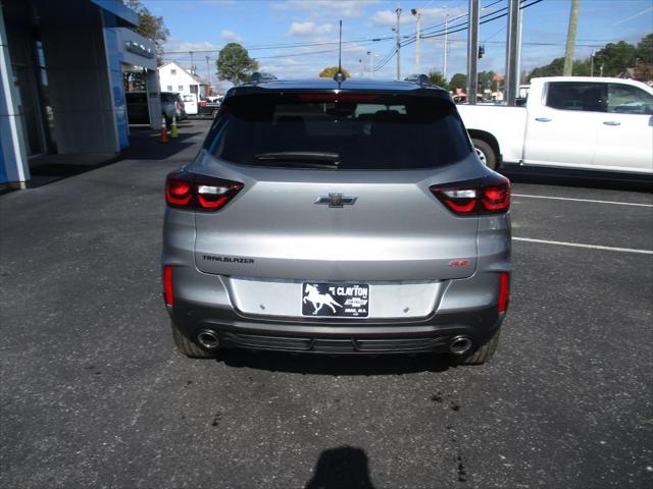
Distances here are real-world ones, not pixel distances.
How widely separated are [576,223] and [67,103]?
46.9ft

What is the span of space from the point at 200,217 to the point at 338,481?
4.69 feet

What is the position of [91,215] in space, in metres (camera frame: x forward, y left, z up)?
(8.23, 3.54, 0.44)

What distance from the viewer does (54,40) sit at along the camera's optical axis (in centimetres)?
1555

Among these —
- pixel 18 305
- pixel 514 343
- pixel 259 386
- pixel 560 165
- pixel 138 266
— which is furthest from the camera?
pixel 560 165

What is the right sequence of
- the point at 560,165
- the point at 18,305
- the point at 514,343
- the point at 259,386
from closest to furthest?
the point at 259,386
the point at 514,343
the point at 18,305
the point at 560,165

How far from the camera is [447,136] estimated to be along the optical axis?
9.77ft

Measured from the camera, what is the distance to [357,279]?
8.78ft

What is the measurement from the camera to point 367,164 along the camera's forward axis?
2799 mm

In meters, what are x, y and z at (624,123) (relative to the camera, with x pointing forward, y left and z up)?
(10.02, -5.47, 2.22)

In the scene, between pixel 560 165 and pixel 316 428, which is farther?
pixel 560 165

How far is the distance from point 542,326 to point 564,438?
1.54 meters

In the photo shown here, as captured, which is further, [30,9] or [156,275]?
[30,9]

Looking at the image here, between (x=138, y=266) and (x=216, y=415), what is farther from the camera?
(x=138, y=266)

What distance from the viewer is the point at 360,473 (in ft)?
8.38

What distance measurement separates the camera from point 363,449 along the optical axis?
272cm

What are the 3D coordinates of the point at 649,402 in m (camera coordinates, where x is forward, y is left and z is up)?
(3.16, -1.87, -0.92)

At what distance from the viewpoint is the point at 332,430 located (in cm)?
288

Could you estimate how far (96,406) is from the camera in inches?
122

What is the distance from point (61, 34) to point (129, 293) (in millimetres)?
13672

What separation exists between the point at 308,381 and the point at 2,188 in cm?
951

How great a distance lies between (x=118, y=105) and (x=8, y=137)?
6857mm

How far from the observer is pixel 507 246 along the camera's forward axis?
2859 millimetres
